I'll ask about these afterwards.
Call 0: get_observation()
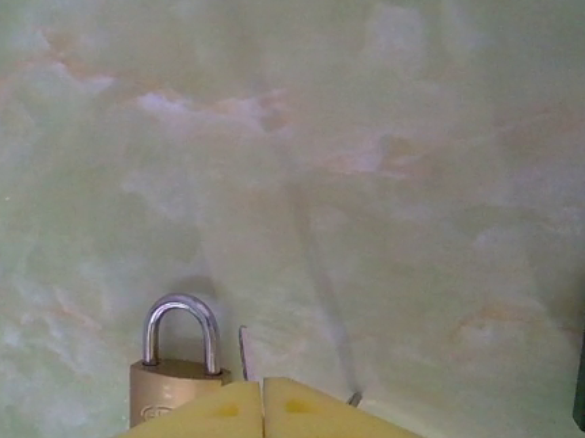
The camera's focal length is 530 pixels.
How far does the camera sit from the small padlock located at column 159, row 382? 12.5cm
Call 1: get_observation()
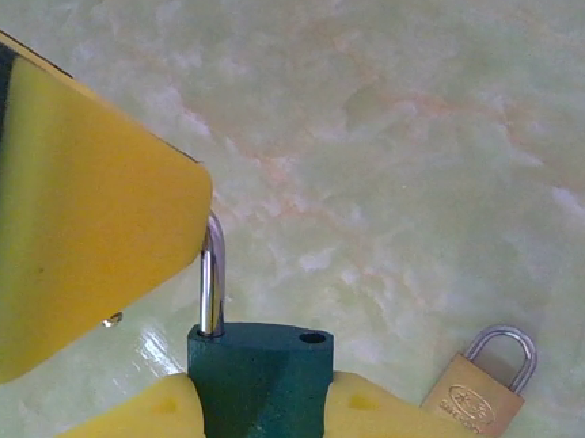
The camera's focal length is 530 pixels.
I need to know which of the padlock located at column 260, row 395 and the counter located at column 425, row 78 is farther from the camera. the counter
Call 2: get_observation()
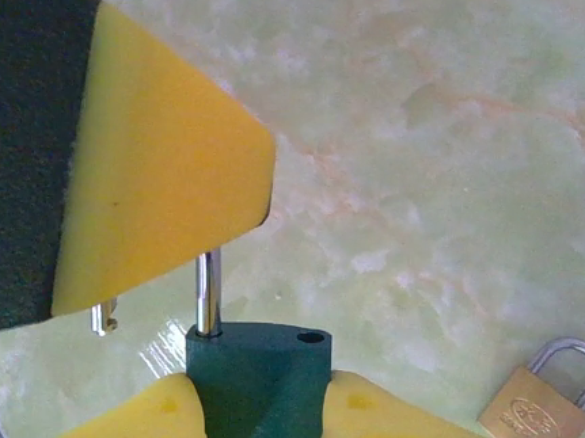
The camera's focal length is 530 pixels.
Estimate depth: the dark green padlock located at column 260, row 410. 8.9cm
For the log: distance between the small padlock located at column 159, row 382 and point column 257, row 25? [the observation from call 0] 8.8cm
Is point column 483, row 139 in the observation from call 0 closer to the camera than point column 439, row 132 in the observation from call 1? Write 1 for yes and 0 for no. 1
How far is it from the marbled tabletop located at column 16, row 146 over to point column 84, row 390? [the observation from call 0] 7.2cm
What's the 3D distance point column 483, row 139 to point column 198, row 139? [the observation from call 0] 6.5cm
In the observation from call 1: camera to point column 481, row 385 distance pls 18.1cm
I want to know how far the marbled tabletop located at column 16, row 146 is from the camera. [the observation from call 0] 14.6cm
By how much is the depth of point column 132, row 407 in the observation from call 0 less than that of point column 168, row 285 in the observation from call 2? 10.5cm
